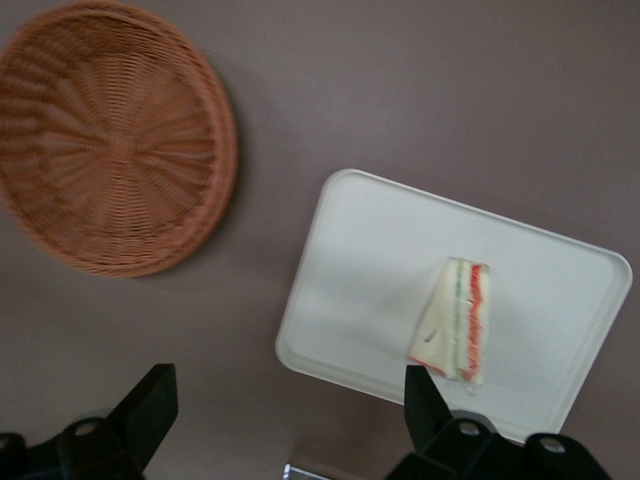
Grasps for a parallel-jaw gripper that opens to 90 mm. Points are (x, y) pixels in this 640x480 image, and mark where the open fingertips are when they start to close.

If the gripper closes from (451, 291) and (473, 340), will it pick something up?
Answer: No

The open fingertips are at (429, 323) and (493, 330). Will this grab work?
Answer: Yes

